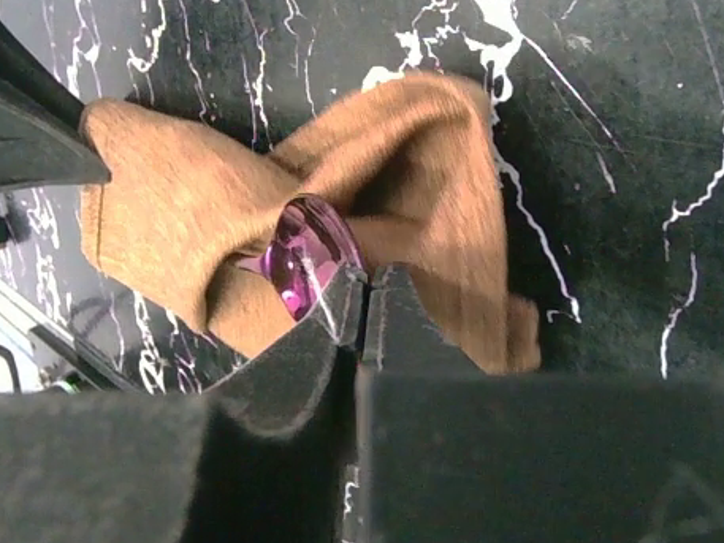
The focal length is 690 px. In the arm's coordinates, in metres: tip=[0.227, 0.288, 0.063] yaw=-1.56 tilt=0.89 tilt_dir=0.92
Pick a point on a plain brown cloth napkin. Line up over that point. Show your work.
Plain brown cloth napkin: pixel (393, 154)
Going straight down, the gripper lands at: (465, 232)
Gap right in the image ~ -0.029 m
Gap up in the image ~ 0.012 m
Image right, in the arm's axes = (cos(yaw), sin(yaw)) = (cos(-1.56), sin(-1.56)) = (0.011, -1.000)
Image up, in the arm's axes = (-sin(yaw), cos(yaw)) = (1.000, 0.011)
Move = gap right * image right + gap up * image up = -0.029 * (0.011, -1.000) + 0.012 * (1.000, 0.011) = (0.012, 0.029) m
New position = tip + move = (0.227, 0.288) + (0.012, 0.029) = (0.239, 0.317) m
Length of the move = sqrt(0.012**2 + 0.029**2) = 0.031 m
Lined up to begin with (within 0.02 m)? 0.031 >= 0.02, so no
